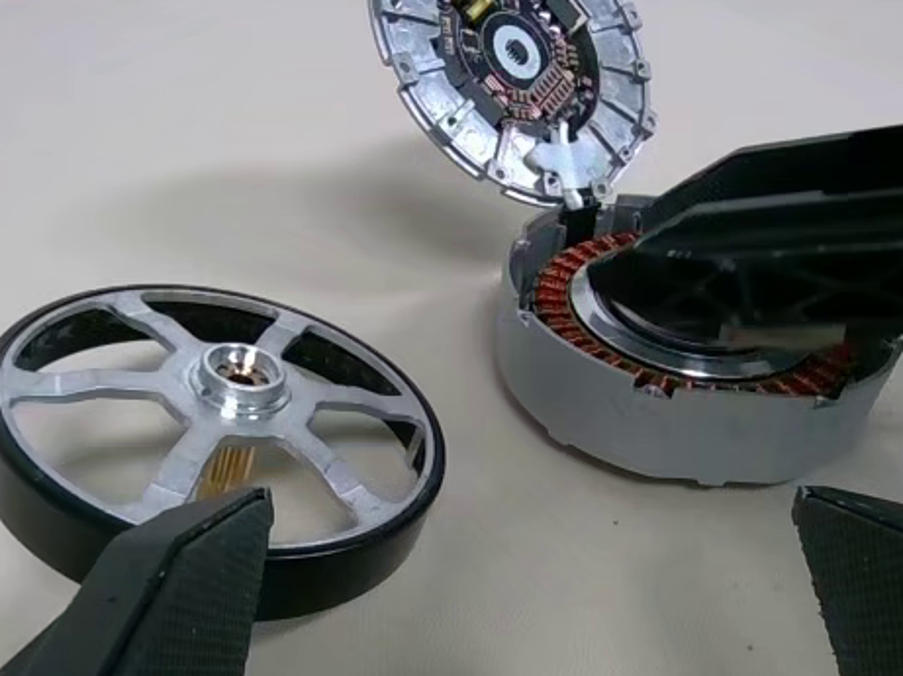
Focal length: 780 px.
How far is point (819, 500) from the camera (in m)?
0.098
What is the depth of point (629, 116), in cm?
22.7
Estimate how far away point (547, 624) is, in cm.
14.3
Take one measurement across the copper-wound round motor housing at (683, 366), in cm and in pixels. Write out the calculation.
Real span ≈ 8.9 cm
Endpoints: (505, 265), (839, 454)
Span in pixels = √((839 − 505)² + (454 − 265)²) = 384 px
